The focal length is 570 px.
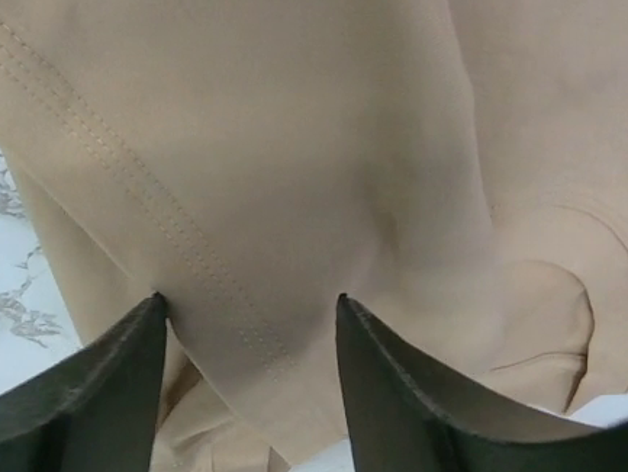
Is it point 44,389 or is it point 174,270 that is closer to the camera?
point 44,389

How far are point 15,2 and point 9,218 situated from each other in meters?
0.058

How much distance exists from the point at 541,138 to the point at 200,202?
11.0 centimetres

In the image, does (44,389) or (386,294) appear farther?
(386,294)

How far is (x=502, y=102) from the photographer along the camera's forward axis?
0.173 m

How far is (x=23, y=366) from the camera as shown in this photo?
17.7 cm

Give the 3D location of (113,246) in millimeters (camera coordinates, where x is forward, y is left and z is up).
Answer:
(151, 55, -3)

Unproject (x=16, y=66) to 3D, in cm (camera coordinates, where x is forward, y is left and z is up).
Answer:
(12.0, 6.6, 3.8)

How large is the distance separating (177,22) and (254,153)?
0.128ft

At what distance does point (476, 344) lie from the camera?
0.741 ft

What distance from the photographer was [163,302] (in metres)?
0.144

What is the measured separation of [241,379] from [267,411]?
0.019 m

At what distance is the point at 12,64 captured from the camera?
12.0 cm

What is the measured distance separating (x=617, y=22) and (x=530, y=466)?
0.160 m

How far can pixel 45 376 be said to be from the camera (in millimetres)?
90

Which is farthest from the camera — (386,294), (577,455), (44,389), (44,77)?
(386,294)

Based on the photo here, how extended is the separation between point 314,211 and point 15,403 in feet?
0.346

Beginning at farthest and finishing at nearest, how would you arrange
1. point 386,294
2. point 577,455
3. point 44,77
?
point 386,294 > point 44,77 > point 577,455

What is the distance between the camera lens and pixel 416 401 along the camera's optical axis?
83mm

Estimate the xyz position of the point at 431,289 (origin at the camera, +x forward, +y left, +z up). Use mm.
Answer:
(202, -40, -19)

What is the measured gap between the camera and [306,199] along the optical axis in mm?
166

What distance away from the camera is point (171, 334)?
0.179 meters

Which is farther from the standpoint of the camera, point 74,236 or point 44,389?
point 74,236
